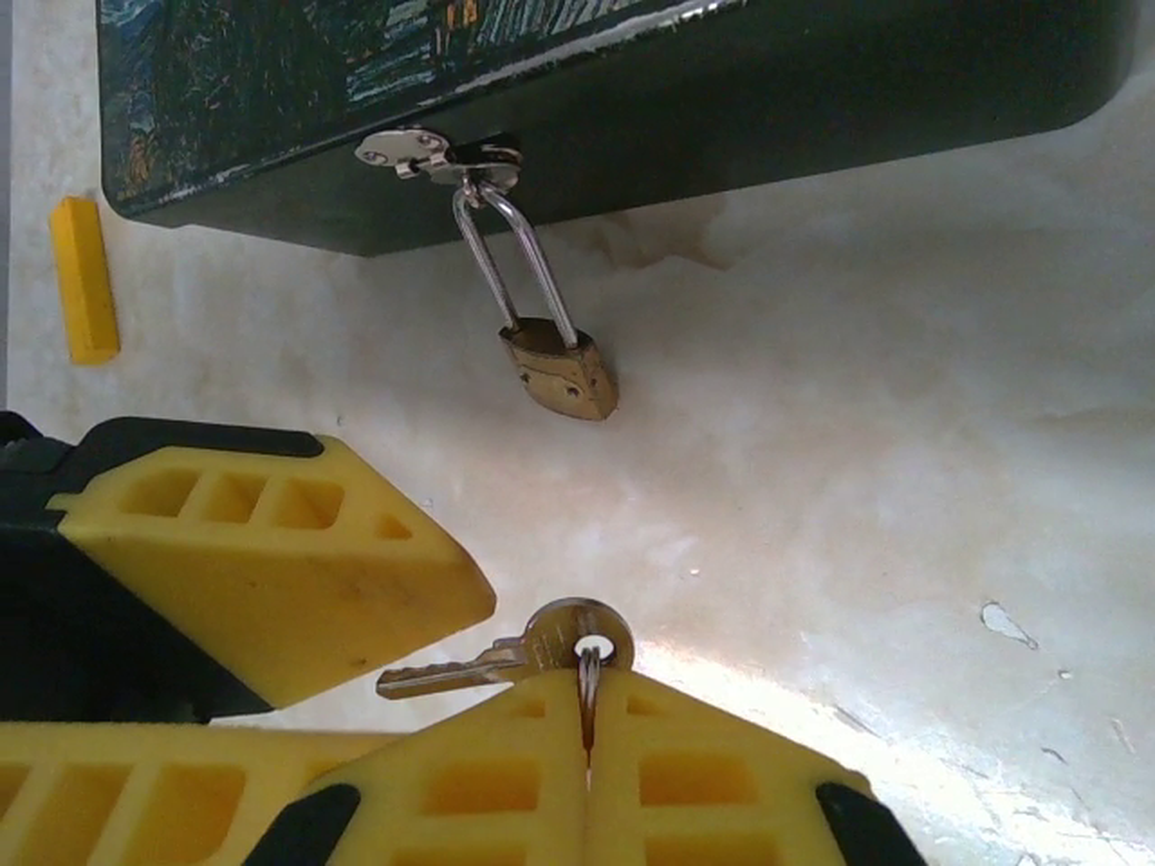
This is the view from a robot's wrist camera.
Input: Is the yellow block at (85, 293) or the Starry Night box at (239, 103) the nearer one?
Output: the Starry Night box
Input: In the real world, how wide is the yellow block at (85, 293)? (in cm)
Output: Just about 2.6 cm.
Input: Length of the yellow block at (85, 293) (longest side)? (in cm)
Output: About 9.5 cm, I think.
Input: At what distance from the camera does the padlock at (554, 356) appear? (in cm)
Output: 18.8 cm or so.
